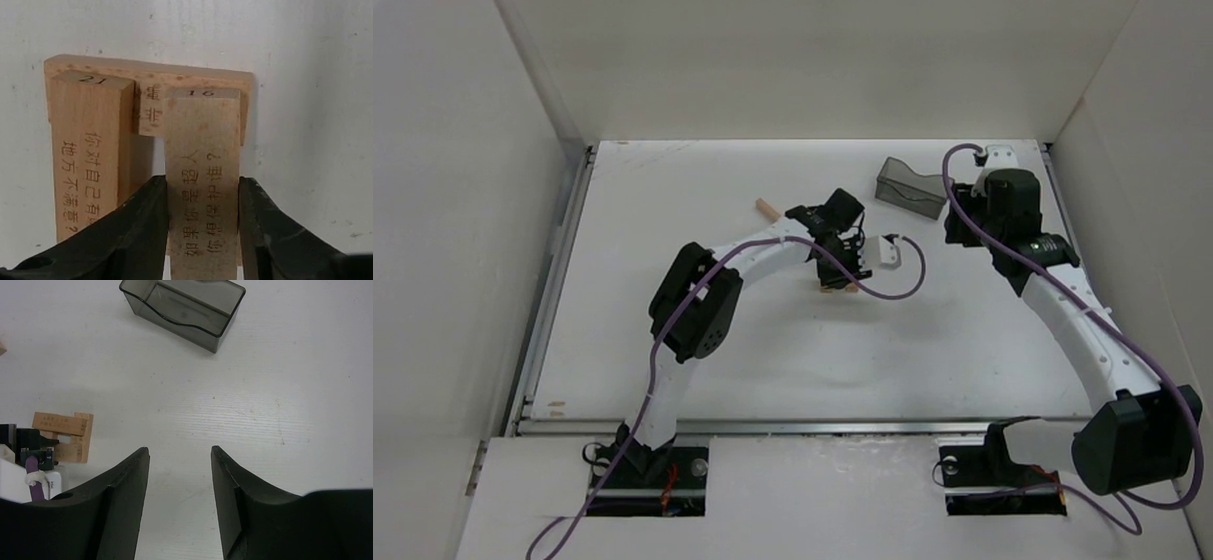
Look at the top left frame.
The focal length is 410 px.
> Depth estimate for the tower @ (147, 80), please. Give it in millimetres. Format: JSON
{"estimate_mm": 144}
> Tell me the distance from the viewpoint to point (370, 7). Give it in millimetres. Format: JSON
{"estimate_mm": 133}
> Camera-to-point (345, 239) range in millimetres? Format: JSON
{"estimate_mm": 167}
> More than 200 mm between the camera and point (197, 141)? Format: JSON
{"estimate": false}
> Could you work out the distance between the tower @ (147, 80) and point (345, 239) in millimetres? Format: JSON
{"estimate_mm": 105}
